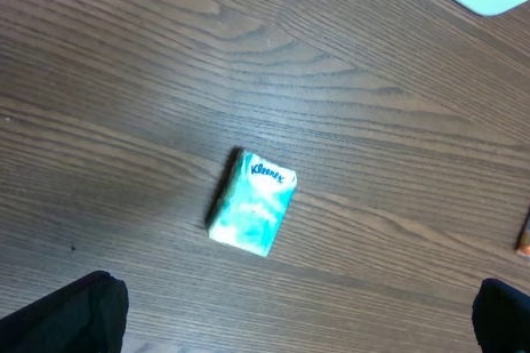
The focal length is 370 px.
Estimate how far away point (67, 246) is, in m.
0.282
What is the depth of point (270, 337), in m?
0.346
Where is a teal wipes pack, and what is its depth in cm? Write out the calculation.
Pixel: (257, 192)
Edges: (235, 246), (270, 163)
Size in the image = √((270 - 235)² + (246 - 163)²) = 90 px
Real size ≈ 7.2 cm
Depth = focal length · real size / size in the image = 370 · 7.2 / 90 = 29.6 cm
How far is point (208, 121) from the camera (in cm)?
30.7
